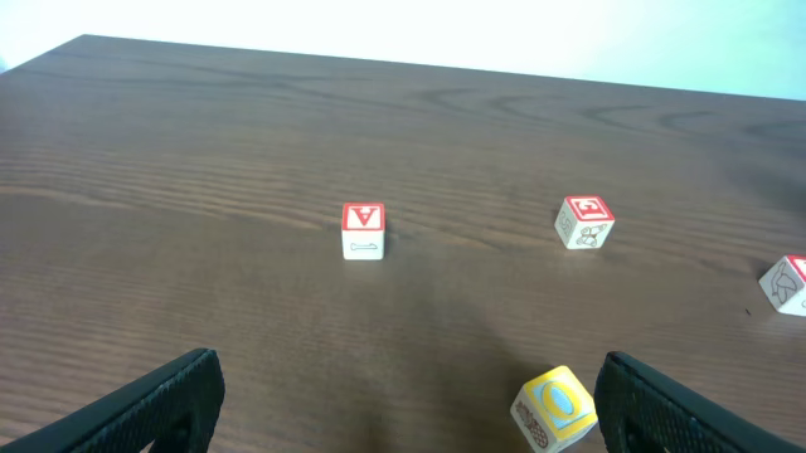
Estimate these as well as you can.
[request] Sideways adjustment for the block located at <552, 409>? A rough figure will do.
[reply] right by 3 inches
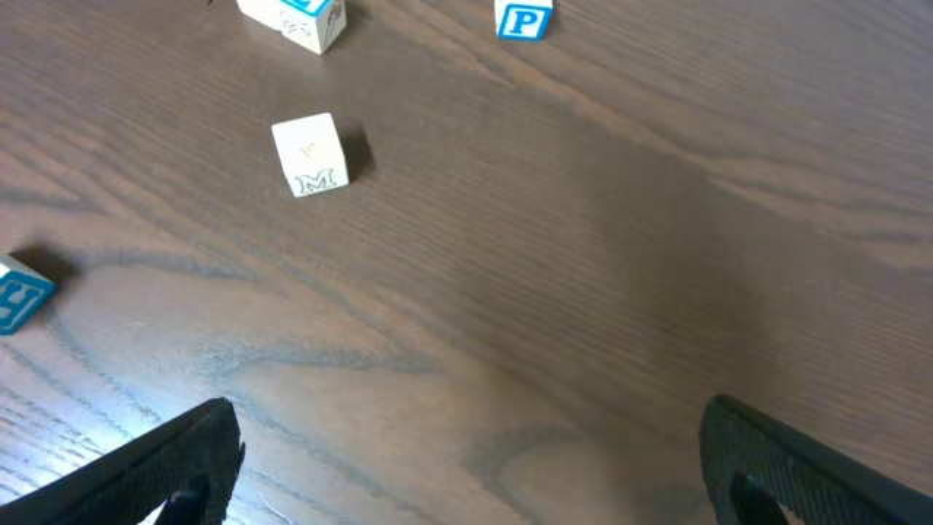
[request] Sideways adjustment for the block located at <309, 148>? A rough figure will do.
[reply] left by 3 inches
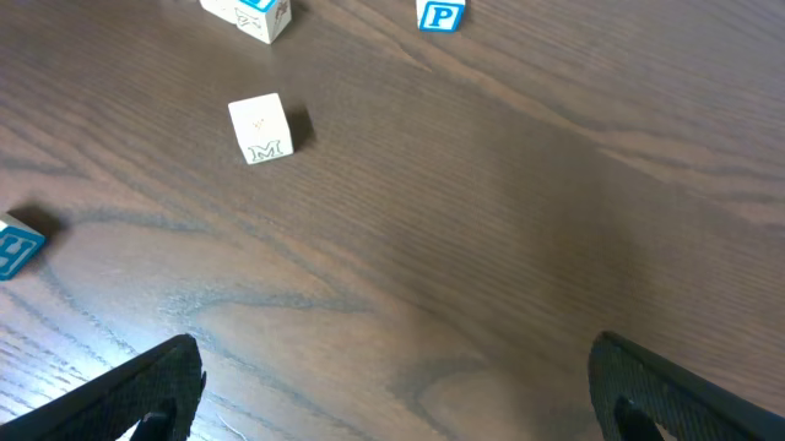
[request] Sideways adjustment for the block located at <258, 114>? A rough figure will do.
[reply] left by 3 inches
